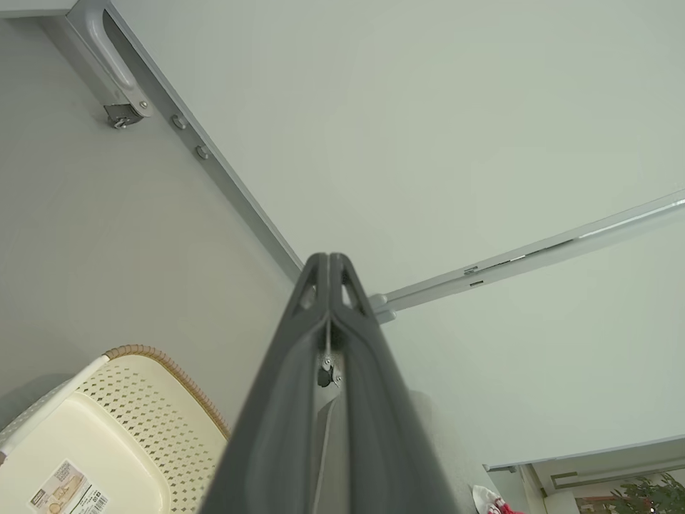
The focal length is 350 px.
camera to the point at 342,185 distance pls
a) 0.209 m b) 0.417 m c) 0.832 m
c
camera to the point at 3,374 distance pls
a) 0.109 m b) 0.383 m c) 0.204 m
b
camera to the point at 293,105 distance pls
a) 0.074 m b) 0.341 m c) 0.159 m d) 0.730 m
d
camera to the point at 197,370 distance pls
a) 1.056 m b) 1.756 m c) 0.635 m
c
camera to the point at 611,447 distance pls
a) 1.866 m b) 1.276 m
b
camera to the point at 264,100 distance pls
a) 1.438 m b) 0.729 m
b
